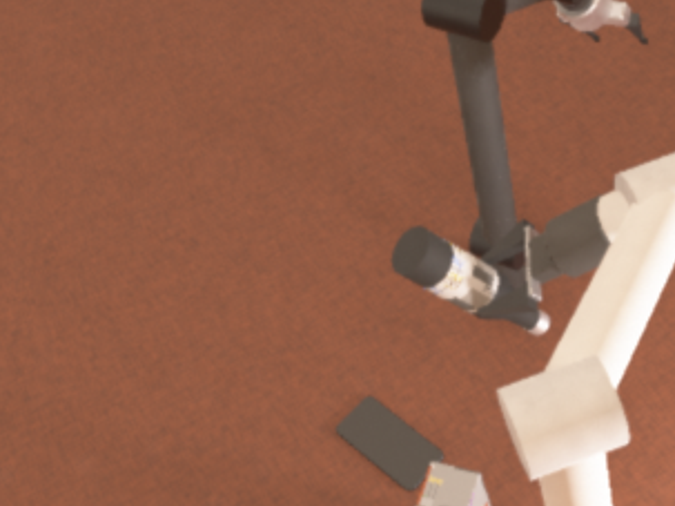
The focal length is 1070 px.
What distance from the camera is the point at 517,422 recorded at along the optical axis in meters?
0.874

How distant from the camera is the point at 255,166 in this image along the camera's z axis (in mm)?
1935

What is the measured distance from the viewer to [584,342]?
92.7 cm

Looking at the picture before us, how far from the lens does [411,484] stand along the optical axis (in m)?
1.498

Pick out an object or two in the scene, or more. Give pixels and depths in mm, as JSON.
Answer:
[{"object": "bottle", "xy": [457, 277], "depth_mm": 1207}, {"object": "phone", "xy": [388, 442], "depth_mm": 1546}]

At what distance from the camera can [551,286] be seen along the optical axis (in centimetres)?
164.5

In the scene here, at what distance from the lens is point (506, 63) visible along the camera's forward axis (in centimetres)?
194.0
